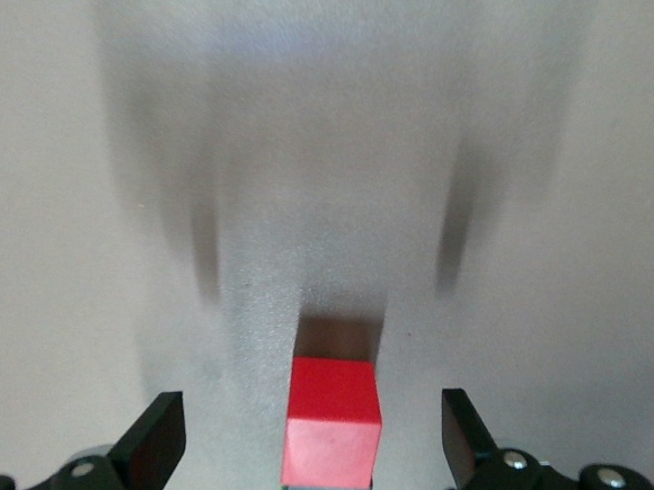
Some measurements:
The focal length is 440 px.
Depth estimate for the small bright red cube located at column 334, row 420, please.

Maybe 0.158 metres.

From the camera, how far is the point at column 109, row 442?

The point at column 109, row 442 sits about 0.210 metres away.

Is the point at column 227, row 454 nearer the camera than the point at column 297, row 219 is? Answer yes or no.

No

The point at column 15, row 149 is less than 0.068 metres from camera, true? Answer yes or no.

No

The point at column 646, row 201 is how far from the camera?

Roughly 0.163 metres.

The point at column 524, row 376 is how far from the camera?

0.197 metres or so.

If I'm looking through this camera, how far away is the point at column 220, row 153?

Its depth is about 0.154 metres.

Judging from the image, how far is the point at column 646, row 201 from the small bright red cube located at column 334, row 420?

About 0.145 metres.

